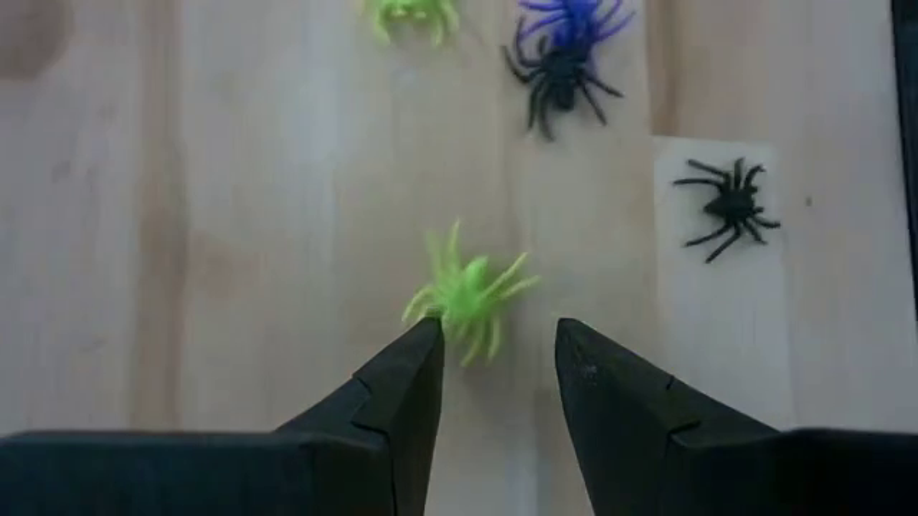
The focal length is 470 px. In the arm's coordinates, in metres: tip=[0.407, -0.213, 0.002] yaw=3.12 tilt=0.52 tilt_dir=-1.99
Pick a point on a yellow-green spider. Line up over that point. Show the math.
Yellow-green spider: pixel (466, 293)
Going straight down, the gripper lands at: (493, 341)
Offset right in the image: about -0.007 m
Offset up in the image: about 0.012 m
Image right, in the arm's axes = (cos(yaw), sin(yaw)) = (cos(3.12), sin(3.12)) = (-1.000, 0.022)
Image up, in the arm's axes = (-sin(yaw), cos(yaw)) = (-0.022, -1.000)
Move = offset right * image right + offset up * image up = -0.007 * (-1.000, 0.022) + 0.012 * (-0.022, -1.000) = (0.007, -0.012) m
New position = tip + move = (0.407, -0.213) + (0.007, -0.012) = (0.414, -0.225) m
Length of the move = sqrt(0.007^2 + (-0.012)^2) = 0.014 m
Lined up to begin with (within 0.02 m)? 0.014 < 0.02, so yes
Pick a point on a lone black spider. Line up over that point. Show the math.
Lone black spider: pixel (732, 208)
Going straight down, the gripper lands at: (493, 341)
Offset right in the image: about 0.074 m
Offset up in the image: about 0.038 m
Image right, in the arm's axes = (cos(yaw), sin(yaw)) = (cos(3.12), sin(3.12)) = (-1.000, 0.022)
Image up, in the arm's axes = (-sin(yaw), cos(yaw)) = (-0.022, -1.000)
Move = offset right * image right + offset up * image up = 0.074 * (-1.000, 0.022) + 0.038 * (-0.022, -1.000) = (-0.075, -0.036) m
New position = tip + move = (0.407, -0.213) + (-0.075, -0.036) = (0.332, -0.249) m
Length of the move = sqrt((-0.075)^2 + (-0.036)^2) = 0.083 m
Lined up to begin with (within 0.02 m)? 0.083 >= 0.02, so no
